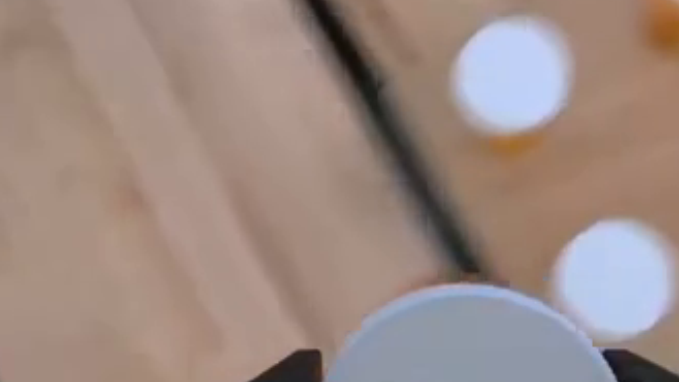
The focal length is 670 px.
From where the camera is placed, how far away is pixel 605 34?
1.070 feet

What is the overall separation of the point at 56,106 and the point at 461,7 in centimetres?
26.2

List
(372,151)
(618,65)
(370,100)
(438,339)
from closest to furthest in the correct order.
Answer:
(438,339) < (370,100) < (618,65) < (372,151)

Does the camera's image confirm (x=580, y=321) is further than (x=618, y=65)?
No

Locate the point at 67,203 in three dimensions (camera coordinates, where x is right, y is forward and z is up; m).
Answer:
(-0.170, 0.444, -0.009)

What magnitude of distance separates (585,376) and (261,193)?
1.093ft

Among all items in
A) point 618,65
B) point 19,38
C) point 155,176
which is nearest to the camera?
point 618,65

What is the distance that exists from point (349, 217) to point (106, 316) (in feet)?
0.546

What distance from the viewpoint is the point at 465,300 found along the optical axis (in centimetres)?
9.2

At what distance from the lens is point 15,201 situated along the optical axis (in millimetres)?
454

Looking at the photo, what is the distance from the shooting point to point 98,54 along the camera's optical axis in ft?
1.483

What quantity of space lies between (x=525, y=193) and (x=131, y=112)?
0.829ft

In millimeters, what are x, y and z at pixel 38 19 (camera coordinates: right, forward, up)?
(-192, 467, 109)

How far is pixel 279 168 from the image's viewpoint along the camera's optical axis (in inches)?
16.13

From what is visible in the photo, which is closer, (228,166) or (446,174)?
(446,174)

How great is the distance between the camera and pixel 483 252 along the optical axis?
1.078 ft

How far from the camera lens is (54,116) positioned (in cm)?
45.5

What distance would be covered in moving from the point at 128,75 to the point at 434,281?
232 millimetres

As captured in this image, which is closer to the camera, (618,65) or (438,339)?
(438,339)

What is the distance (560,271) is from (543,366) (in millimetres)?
176

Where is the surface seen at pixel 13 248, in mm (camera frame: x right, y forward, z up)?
(-207, 450, -38)

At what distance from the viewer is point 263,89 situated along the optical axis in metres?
0.419

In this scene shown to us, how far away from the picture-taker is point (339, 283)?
0.391 meters
